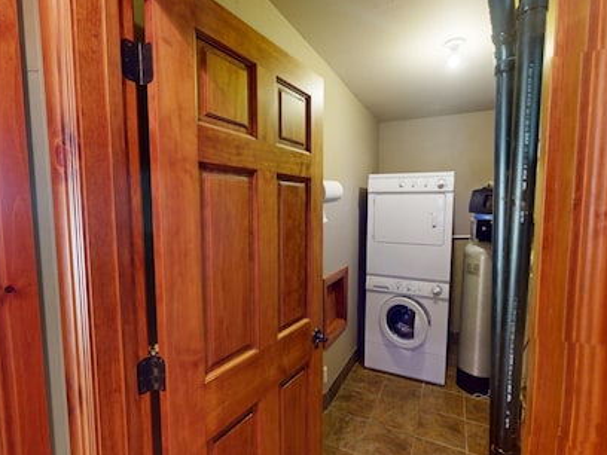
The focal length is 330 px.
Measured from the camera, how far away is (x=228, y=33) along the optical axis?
987 millimetres

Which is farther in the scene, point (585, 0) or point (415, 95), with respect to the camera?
point (415, 95)

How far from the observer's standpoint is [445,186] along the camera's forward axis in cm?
255

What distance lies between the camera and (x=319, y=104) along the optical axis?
1437 mm

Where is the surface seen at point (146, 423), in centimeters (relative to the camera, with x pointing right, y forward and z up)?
(-42, 88, -52)

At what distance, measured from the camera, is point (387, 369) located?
2874 millimetres

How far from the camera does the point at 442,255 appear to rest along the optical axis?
8.51ft

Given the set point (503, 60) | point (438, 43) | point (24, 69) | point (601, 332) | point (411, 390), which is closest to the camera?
point (601, 332)

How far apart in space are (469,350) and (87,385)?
103 inches

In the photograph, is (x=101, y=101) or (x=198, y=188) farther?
(x=198, y=188)

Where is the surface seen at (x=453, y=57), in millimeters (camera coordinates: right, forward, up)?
(952, 2028, 1077)

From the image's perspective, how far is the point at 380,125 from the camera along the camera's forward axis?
359cm

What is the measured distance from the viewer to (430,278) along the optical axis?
265cm

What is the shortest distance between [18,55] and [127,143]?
0.25 m

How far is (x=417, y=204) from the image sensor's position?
2.65m

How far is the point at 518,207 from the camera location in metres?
1.42

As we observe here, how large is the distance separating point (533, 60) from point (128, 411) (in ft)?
5.87

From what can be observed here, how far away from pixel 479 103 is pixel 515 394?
245 centimetres

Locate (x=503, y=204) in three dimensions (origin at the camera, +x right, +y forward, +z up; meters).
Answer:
(1.04, 1.65, 0.12)

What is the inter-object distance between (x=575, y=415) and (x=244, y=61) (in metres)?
1.13

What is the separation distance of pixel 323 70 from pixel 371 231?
1.37m

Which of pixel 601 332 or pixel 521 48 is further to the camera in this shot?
pixel 521 48

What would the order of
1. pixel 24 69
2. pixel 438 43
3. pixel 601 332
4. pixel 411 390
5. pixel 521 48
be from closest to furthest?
1. pixel 601 332
2. pixel 24 69
3. pixel 521 48
4. pixel 438 43
5. pixel 411 390
